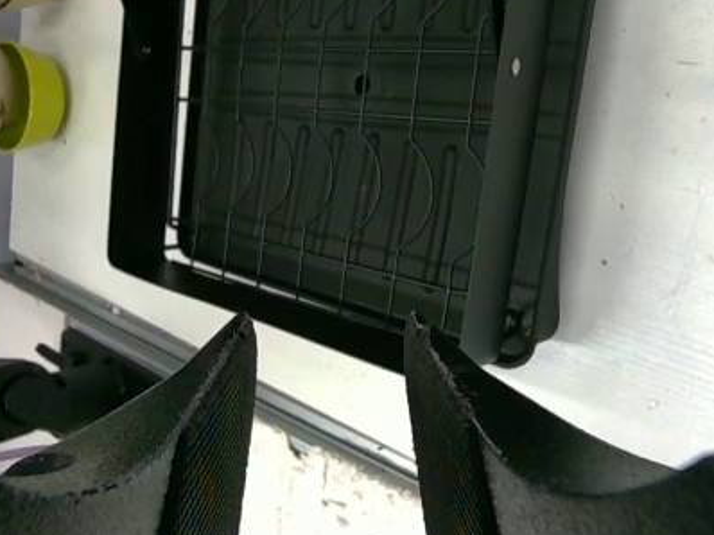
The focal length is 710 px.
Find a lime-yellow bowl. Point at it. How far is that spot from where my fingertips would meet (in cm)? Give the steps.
Where the fingertips would meet: at (332, 309), depth ≈ 14.9 cm
Lime-yellow bowl: at (40, 88), depth ≈ 69.5 cm
Forward = object depth - fingertip depth = 69.5 - 14.9 = 54.6 cm
Right of the fingertips ≈ -29.4 cm
Down from the fingertips ≈ -15.2 cm
Distance = √(forward² + right² + down²) = √(54.6² + (-29.4)² + (-15.2)²) = 63.8 cm
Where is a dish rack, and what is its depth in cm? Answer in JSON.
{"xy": [350, 96], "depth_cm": 46.0}
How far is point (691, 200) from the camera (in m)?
0.354
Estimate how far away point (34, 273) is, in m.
0.814
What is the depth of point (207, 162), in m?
0.539
